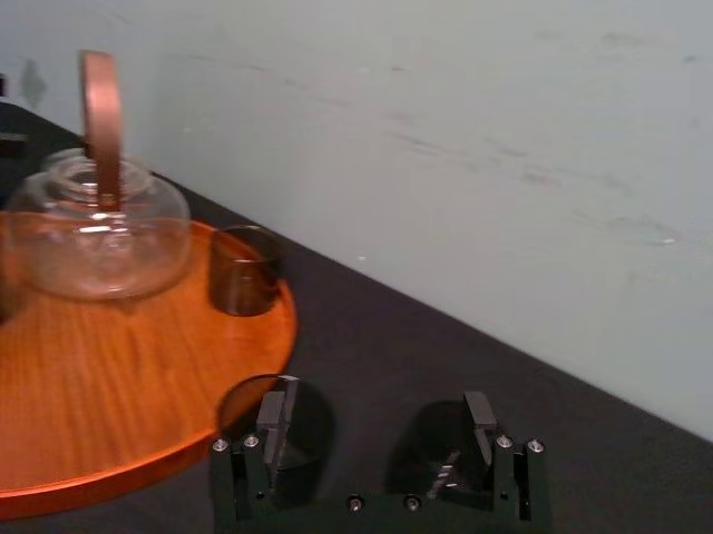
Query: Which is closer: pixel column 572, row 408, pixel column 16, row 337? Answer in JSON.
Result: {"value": "pixel column 16, row 337"}
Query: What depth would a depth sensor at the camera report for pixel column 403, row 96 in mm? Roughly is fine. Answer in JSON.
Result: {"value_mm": 436}
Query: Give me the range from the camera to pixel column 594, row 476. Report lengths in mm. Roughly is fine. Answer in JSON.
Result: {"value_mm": 325}
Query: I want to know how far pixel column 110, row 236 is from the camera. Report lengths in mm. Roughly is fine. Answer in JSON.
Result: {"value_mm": 339}
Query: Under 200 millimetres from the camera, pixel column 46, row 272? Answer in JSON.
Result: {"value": false}
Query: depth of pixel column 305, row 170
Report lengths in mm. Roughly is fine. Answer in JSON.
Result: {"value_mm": 519}
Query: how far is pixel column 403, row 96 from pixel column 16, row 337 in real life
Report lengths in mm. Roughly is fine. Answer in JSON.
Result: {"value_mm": 387}
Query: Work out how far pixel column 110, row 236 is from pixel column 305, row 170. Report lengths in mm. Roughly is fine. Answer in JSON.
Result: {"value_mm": 241}
